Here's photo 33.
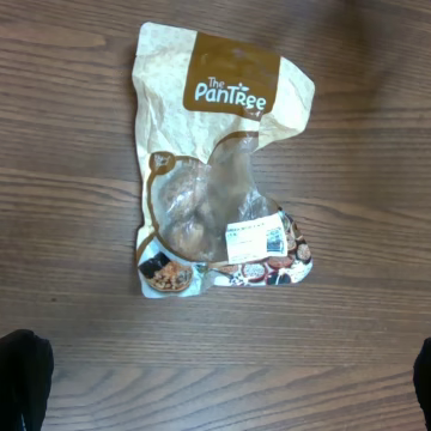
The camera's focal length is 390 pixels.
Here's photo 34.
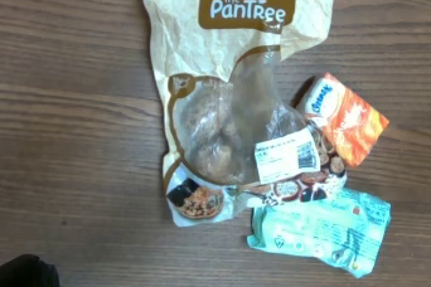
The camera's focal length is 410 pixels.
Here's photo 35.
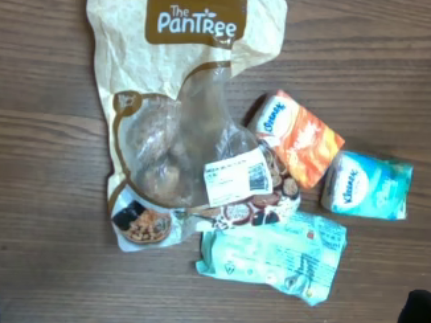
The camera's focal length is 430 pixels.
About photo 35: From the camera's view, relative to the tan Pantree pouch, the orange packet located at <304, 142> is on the right.
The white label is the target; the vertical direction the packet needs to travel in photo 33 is down.
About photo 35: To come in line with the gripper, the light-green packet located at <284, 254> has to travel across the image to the left.
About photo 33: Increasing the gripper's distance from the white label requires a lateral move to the left.
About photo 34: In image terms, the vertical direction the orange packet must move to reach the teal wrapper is down.
